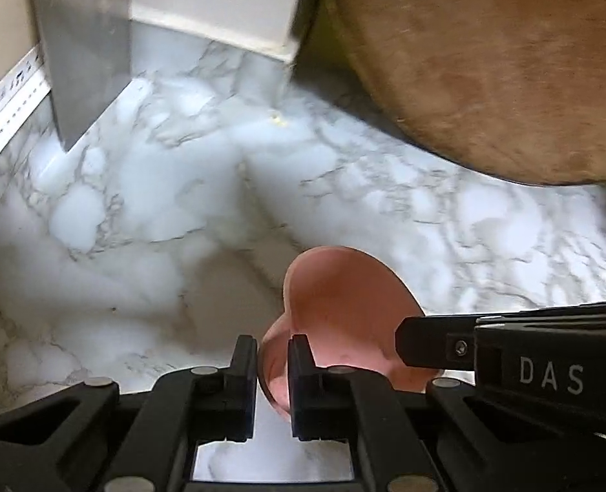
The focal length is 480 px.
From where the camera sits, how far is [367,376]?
0.346ft

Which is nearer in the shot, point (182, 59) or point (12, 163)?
point (12, 163)

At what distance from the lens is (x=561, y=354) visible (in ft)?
0.263

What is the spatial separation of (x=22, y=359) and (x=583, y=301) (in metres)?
0.403

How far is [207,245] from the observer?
0.291 meters

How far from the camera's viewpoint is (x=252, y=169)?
1.091 ft

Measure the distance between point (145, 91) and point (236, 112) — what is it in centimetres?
7.4

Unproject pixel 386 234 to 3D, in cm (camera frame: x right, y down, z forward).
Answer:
(5.8, -0.8, 33.2)

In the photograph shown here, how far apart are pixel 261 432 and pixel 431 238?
18.4 centimetres

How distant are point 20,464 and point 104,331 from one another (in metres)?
0.199

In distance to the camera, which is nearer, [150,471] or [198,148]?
[150,471]

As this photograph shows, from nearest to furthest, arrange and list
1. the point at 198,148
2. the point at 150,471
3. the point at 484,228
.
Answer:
1. the point at 150,471
2. the point at 198,148
3. the point at 484,228

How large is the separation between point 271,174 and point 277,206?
2.8cm

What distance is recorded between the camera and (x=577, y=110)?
319 millimetres

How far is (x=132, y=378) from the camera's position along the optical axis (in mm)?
237

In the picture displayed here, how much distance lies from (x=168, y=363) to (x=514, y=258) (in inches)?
10.48

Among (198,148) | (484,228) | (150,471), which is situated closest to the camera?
(150,471)

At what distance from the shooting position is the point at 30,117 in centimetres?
25.1

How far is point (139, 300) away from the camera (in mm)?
261

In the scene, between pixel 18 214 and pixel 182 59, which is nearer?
pixel 18 214

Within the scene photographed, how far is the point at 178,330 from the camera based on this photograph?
10.17 inches

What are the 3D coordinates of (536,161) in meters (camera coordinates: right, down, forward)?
(0.199, -0.070, 0.373)

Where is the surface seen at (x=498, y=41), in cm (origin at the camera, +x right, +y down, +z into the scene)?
(13.2, -13.4, 28.3)
